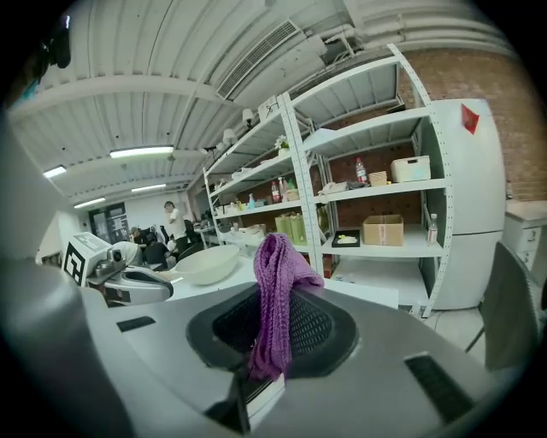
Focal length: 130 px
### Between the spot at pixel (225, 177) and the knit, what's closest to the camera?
the knit

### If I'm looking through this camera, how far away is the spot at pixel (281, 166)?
approx. 1357 mm

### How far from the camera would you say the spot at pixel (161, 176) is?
approx. 3679 mm

